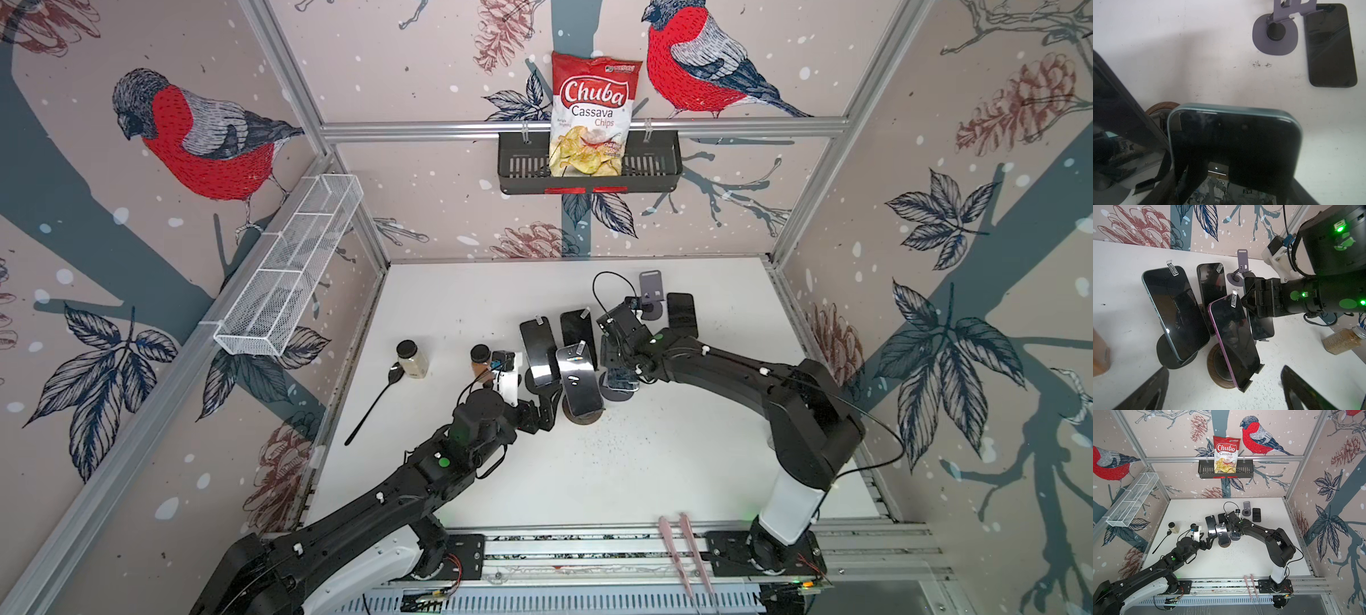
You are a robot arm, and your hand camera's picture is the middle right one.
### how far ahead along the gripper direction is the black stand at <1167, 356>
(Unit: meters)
0.106 meters in the pointing direction.

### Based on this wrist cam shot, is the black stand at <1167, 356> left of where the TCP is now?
Yes

